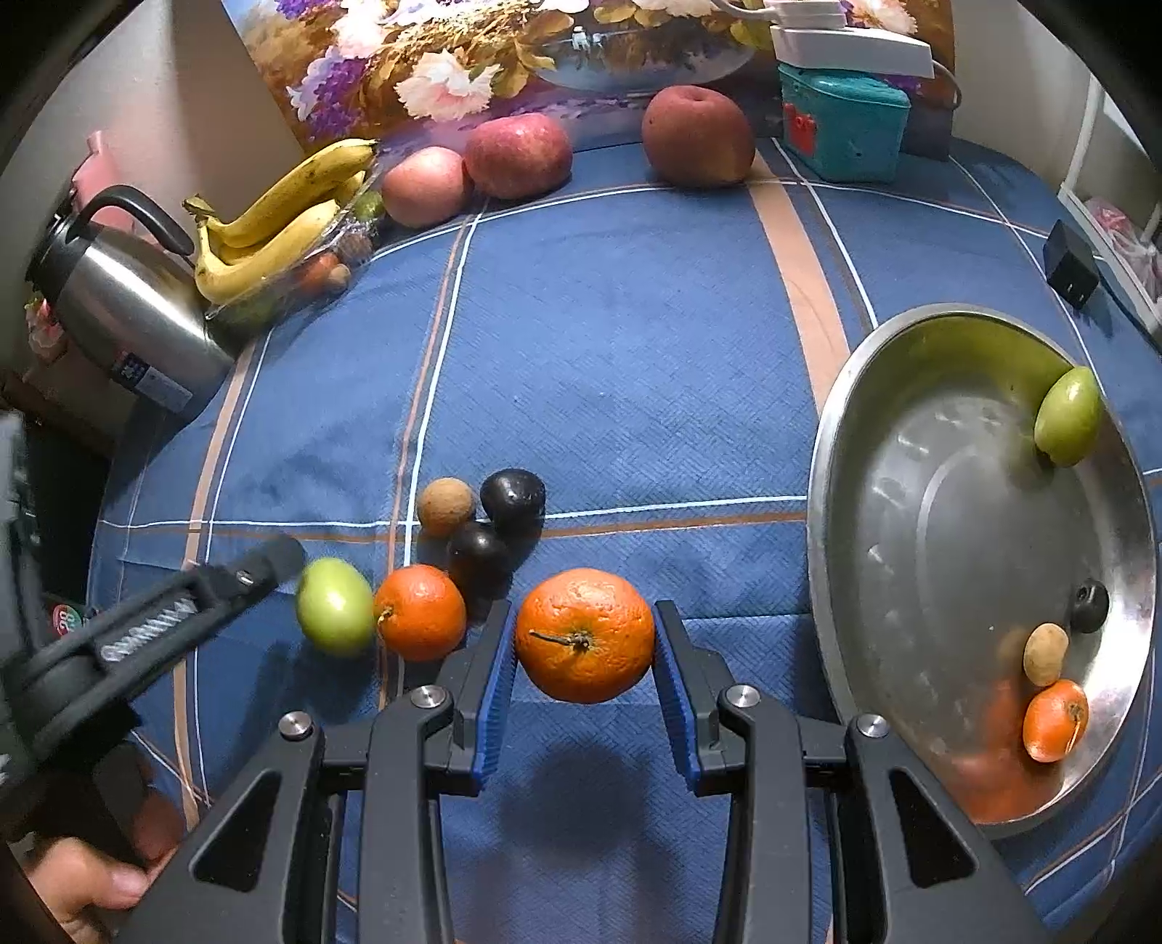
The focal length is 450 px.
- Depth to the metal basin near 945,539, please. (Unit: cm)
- ~14.2 cm
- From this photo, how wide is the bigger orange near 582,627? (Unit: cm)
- ~3.5 cm
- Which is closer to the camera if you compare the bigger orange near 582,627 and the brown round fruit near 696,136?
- The bigger orange
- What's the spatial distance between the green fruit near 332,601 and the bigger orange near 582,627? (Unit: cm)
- ~11.0 cm
